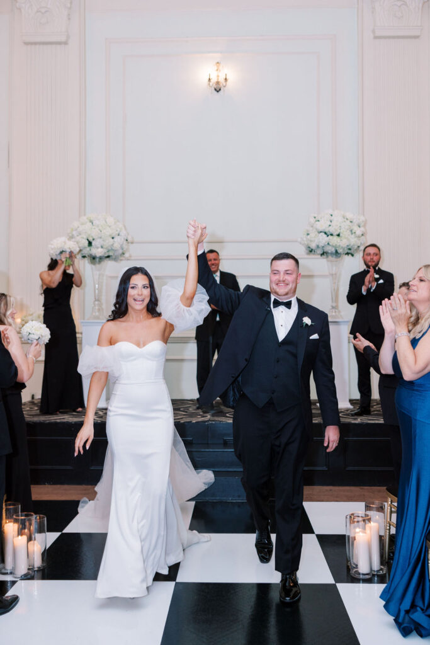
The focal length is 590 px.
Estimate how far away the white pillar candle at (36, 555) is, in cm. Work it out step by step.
Edges: (34, 540), (35, 570)
Actual size: about 17.1 cm
Apparent size = sqrt((35 - 34)^2 + (570 - 540)^2) = 30 px
Distance from the camera = focal length * actual size / apparent size = 590 * 17.1 / 30 = 336.3 cm
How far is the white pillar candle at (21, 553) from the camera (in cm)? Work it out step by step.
Edges: (20, 535), (20, 577)
Actual size: about 23.2 cm
Apparent size = 577 - 535 = 42 px
Distance from the camera = focal length * actual size / apparent size = 590 * 23.2 / 42 = 325.9 cm
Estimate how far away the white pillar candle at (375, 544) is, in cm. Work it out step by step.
Edges: (373, 522), (376, 572)
Actual size: about 28.2 cm
Apparent size = sqrt((376 - 373)^2 + (572 - 522)^2) = 50 px
Distance from the camera = focal length * actual size / apparent size = 590 * 28.2 / 50 = 332.8 cm
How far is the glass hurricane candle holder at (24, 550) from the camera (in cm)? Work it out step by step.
Edges: (23, 513), (22, 578)
Actual size: about 36.5 cm
Apparent size = sqrt((23 - 22)^2 + (578 - 513)^2) = 65 px
Distance from the camera = focal length * actual size / apparent size = 590 * 36.5 / 65 = 331.3 cm
